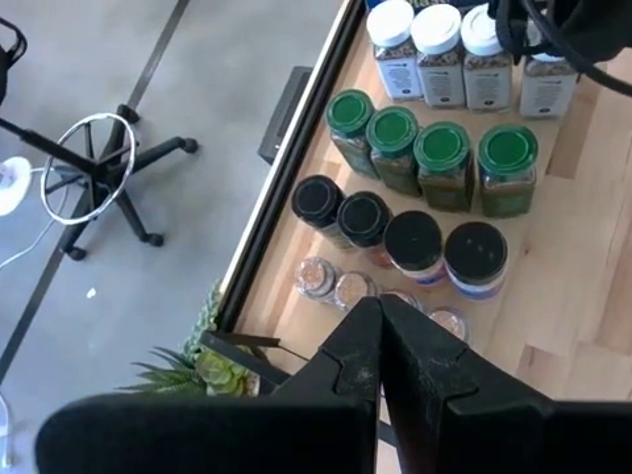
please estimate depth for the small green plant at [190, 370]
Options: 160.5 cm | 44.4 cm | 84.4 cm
44.4 cm
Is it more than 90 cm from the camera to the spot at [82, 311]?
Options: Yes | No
Yes
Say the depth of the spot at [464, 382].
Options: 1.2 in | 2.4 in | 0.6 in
2.4 in
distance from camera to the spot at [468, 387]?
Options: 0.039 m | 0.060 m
0.060 m
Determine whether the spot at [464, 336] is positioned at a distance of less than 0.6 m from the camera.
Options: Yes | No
Yes
